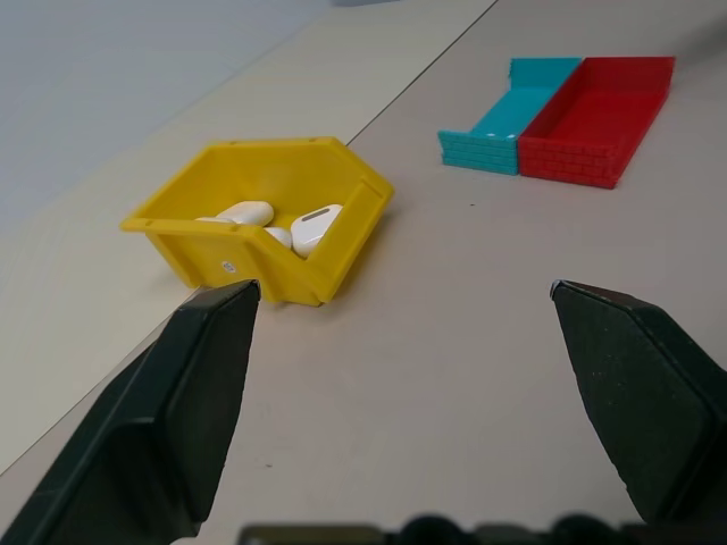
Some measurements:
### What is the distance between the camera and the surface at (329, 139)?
328 mm

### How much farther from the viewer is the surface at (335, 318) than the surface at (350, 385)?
40 mm

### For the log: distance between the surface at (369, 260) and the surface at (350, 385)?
102 mm

